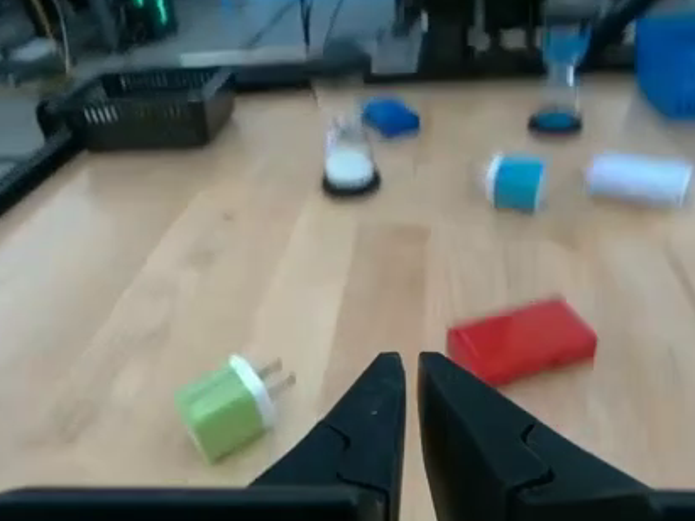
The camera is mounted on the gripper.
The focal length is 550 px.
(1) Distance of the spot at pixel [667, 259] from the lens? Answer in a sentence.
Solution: The spot at pixel [667, 259] lies at roughly 31.1 cm from the camera.
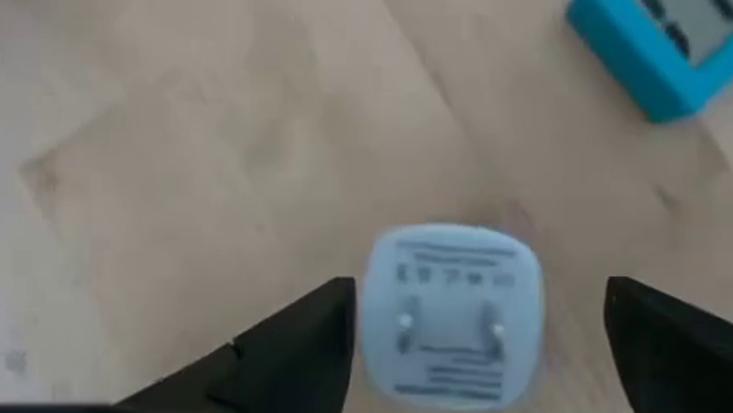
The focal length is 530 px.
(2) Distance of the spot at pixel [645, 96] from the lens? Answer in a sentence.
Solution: The spot at pixel [645, 96] lies at roughly 10.3 cm from the camera.
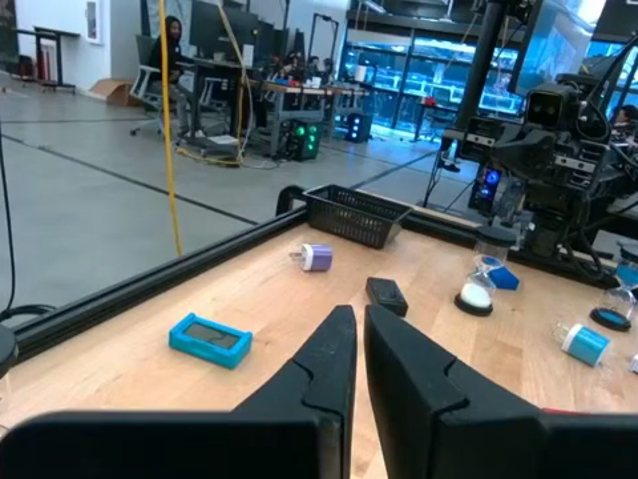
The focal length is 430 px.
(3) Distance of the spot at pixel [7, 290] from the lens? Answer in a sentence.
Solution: The spot at pixel [7, 290] lies at roughly 166.0 cm from the camera.
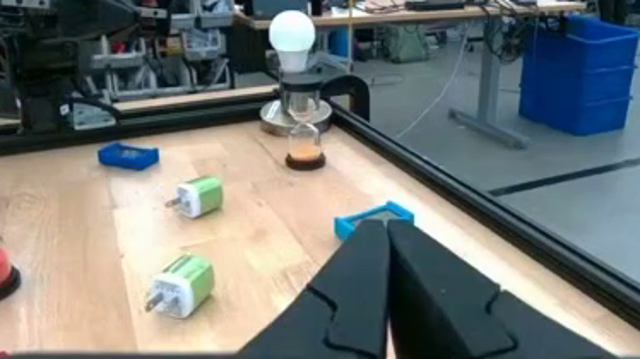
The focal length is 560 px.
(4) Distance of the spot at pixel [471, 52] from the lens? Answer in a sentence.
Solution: The spot at pixel [471, 52] lies at roughly 515.1 cm from the camera.
